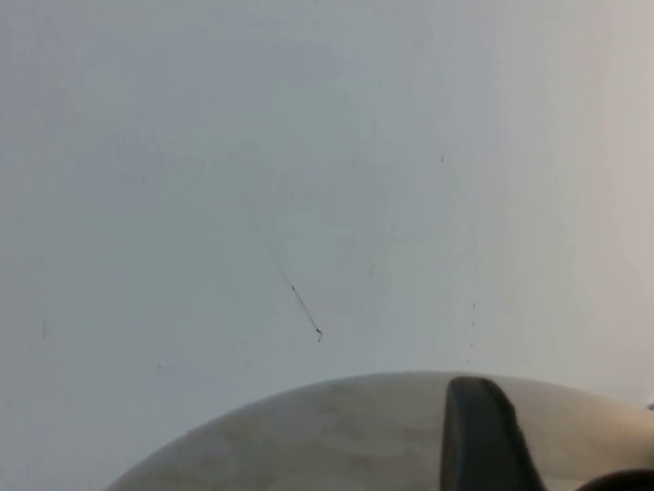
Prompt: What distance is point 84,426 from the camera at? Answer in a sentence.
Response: Seen from the camera, point 84,426 lies at a depth of 458 millimetres.

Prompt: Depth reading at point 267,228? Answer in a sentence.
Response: Point 267,228 is at a depth of 488 millimetres.

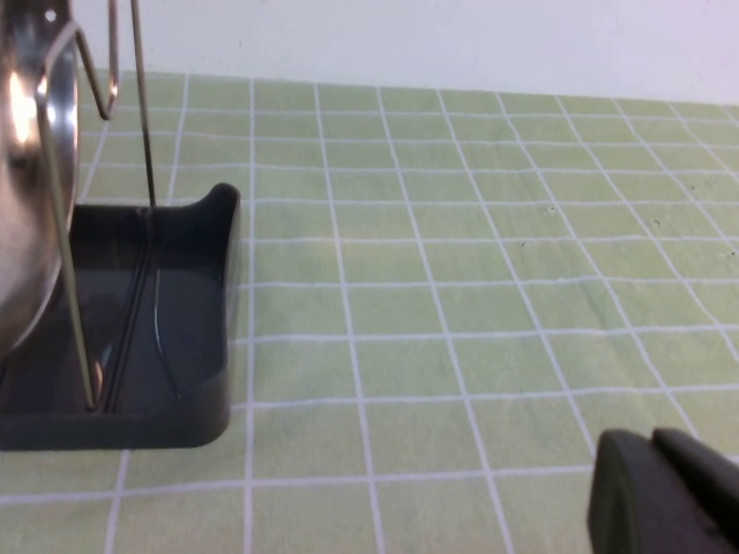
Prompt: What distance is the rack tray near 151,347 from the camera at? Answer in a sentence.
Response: Seen from the camera, the rack tray near 151,347 lies at a depth of 333 millimetres.

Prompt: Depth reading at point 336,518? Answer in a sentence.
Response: Point 336,518 is at a depth of 272 millimetres.

